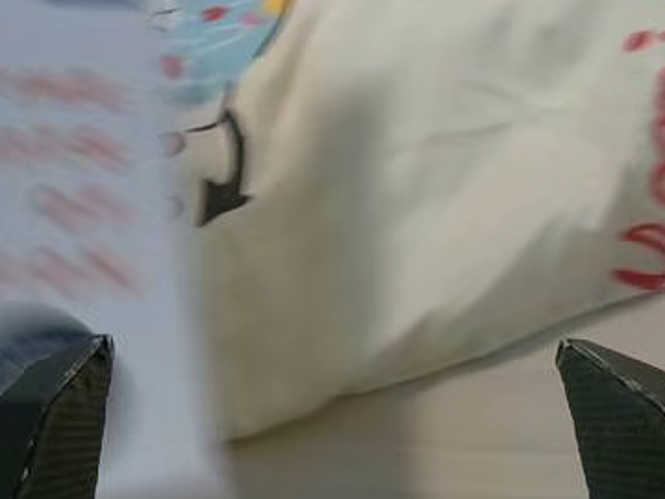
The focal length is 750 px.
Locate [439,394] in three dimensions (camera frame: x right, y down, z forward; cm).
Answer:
(3.4, 4.6, 24.4)

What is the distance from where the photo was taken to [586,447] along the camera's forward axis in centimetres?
10.7

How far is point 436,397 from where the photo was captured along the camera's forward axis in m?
0.244

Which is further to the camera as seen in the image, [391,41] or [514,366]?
[391,41]

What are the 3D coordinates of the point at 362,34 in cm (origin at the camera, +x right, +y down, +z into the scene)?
(1.1, -8.0, 28.8)

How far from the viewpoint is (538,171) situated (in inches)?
9.66

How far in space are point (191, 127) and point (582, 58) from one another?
0.141m

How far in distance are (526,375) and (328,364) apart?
0.203 ft

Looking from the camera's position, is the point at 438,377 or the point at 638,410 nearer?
the point at 638,410

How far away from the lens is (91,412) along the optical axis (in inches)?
3.76

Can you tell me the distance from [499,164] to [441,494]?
0.342ft

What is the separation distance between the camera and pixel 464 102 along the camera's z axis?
0.262 meters

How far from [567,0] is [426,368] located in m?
0.131

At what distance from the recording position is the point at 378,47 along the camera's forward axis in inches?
11.10

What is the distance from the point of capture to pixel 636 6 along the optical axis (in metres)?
0.251

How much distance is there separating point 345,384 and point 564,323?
7.2 cm

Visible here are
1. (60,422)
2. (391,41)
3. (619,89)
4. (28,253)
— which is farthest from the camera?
(391,41)

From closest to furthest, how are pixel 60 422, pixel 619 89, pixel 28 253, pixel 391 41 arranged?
1. pixel 60 422
2. pixel 28 253
3. pixel 619 89
4. pixel 391 41

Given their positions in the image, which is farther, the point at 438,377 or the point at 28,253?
the point at 438,377

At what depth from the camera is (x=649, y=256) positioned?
0.797 feet

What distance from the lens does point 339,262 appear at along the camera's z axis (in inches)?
10.11

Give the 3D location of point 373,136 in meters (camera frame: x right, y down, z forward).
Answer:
(0.014, -0.039, 0.268)

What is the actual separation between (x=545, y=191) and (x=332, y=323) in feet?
0.258
